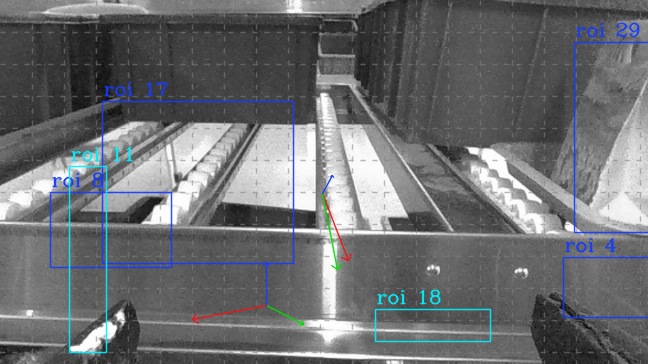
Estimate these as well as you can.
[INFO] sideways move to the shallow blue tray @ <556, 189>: right by 198 mm
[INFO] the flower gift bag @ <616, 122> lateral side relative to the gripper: right
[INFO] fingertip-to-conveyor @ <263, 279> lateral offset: left by 33 mm
